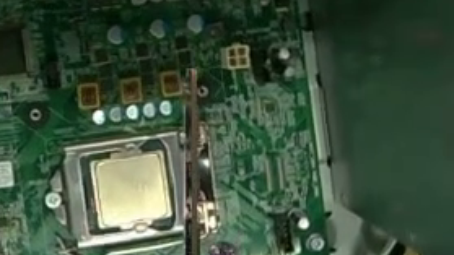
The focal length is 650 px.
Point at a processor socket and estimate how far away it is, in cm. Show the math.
Pixel: (121, 187)
Opposite edges: (114, 140), (126, 242)
Size in pixels = √((126 - 114)² + (242 - 140)²) = 103 px
Actual size ≈ 4.5 cm
Distance = focal length × actual size / size in pixels = 650 × 4.5 / 103 = 28.4 cm
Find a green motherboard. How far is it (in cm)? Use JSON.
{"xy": [13, 103], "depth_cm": 28.3}
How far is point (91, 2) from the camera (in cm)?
28.8
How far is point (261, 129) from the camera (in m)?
0.296
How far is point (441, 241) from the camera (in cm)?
21.4
